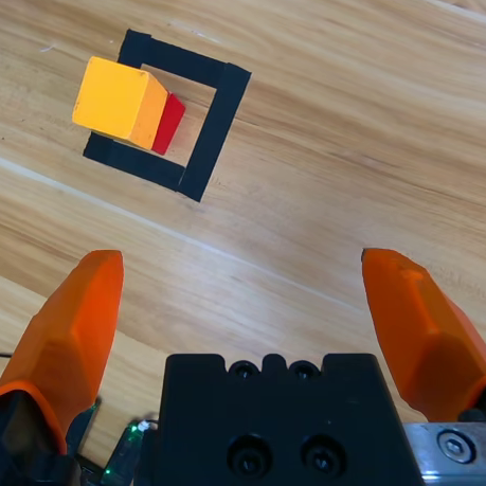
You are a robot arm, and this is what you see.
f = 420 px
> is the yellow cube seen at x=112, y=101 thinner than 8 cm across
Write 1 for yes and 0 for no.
1
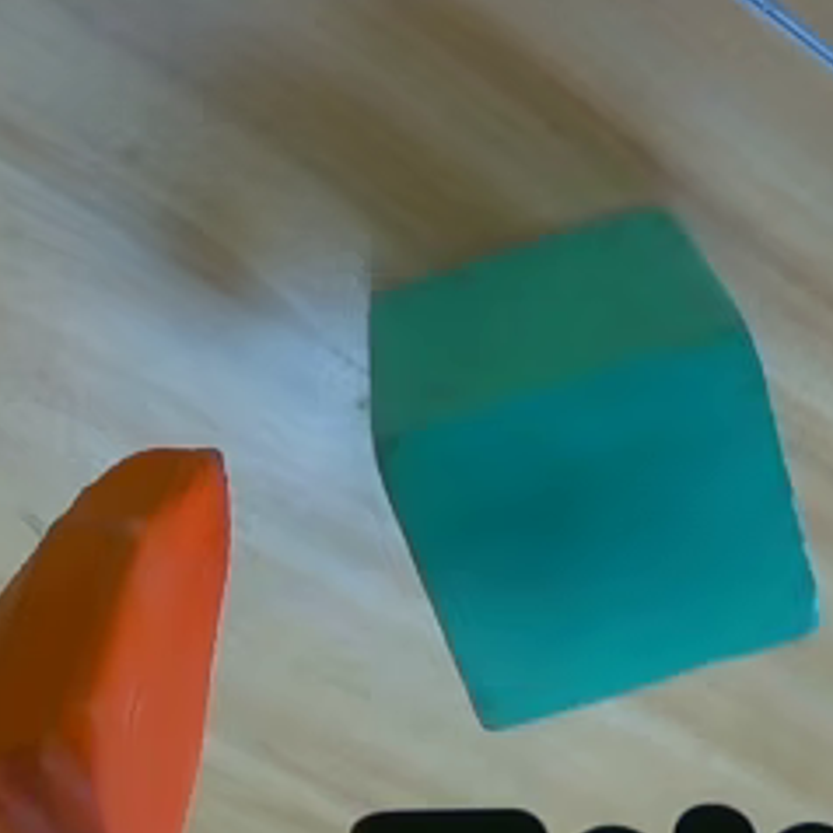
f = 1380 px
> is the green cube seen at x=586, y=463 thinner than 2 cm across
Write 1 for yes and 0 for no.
0
